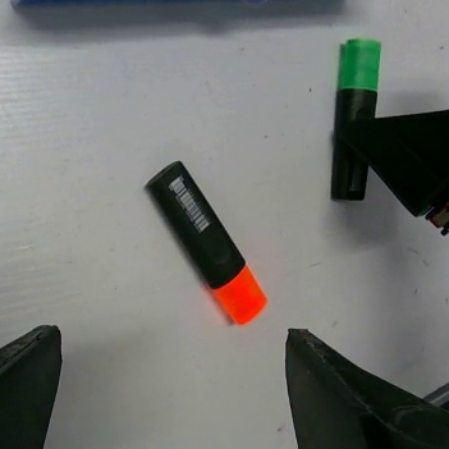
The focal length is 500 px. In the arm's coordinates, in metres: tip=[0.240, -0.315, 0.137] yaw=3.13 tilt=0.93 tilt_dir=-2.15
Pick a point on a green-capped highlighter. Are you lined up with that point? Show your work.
Green-capped highlighter: pixel (353, 117)
Where the gripper would land, going straight down: (34, 286)
Gap right in the picture ≈ 0.211 m
Gap up in the picture ≈ 0.098 m
Picture right, in the arm's axes = (cos(yaw), sin(yaw)) = (cos(3.13), sin(3.13)) = (-1.000, 0.012)
Picture up, in the arm's axes = (-sin(yaw), cos(yaw)) = (-0.012, -1.000)
Move = gap right × picture right + gap up × picture up = 0.211 × (-1.000, 0.012) + 0.098 × (-0.012, -1.000) = (-0.212, -0.095) m
Goal = tip + move = (0.240, -0.315) + (-0.212, -0.095) = (0.028, -0.410) m
Length of the move = √((-0.212)² + (-0.095)²) = 0.232 m
Lined up (within 0.02 m)? 0.232 ≥ 0.02, so no
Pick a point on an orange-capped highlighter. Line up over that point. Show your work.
Orange-capped highlighter: pixel (206, 241)
Where the gripper would land, going straight down: (34, 286)
Gap right in the picture ≈ 0.093 m
Gap up in the picture ≈ 0.020 m
Picture right, in the arm's axes = (cos(yaw), sin(yaw)) = (cos(3.13), sin(3.13)) = (-1.000, 0.012)
Picture up, in the arm's axes = (-sin(yaw), cos(yaw)) = (-0.012, -1.000)
Move = gap right × picture right + gap up × picture up = 0.093 × (-1.000, 0.012) + 0.020 × (-0.012, -1.000) = (-0.093, -0.019) m
Goal = tip + move = (0.240, -0.315) + (-0.093, -0.019) = (0.147, -0.334) m
Length of the move = √((-0.093)² + (-0.019)²) = 0.095 m
Lined up before the move (within 0.02 m)? 0.095 ≥ 0.02, so no
